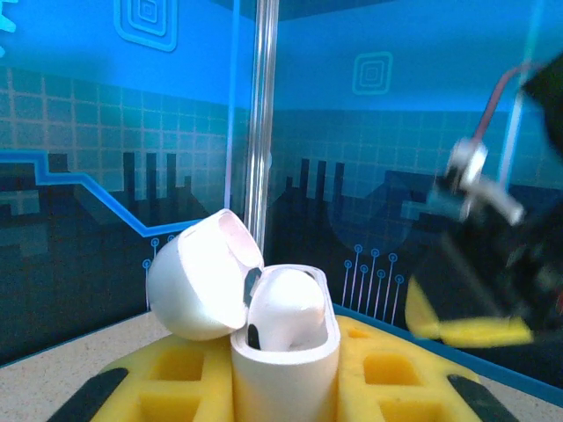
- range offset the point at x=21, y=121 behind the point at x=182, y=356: 15.4 inches
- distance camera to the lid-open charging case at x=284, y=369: 2.2 inches
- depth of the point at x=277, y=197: 32.1 inches
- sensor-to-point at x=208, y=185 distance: 29.0 inches
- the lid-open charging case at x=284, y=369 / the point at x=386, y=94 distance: 25.8 inches
